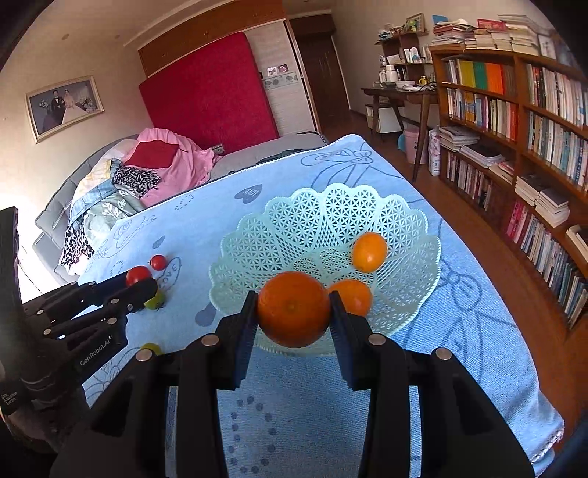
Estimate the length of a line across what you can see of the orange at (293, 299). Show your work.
Real size ~ 3.8 cm
Edge pixels: (293, 271), (293, 348)
Apparent size = 348 - 271 = 77 px
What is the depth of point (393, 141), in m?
2.472
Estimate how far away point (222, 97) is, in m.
2.546
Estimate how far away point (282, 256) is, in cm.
27.4
